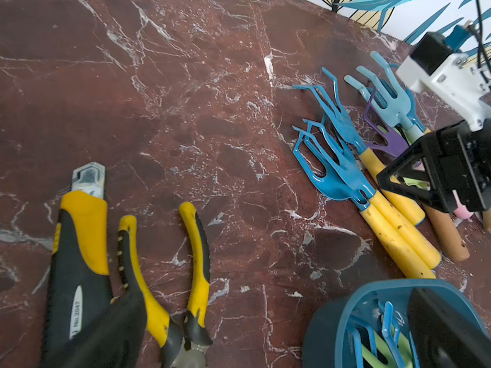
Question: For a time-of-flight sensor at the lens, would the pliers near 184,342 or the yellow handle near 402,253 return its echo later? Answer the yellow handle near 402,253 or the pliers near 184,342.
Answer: The yellow handle

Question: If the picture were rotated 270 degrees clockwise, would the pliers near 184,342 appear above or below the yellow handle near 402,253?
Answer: Below

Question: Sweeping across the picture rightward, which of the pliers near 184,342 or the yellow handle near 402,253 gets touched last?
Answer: The yellow handle

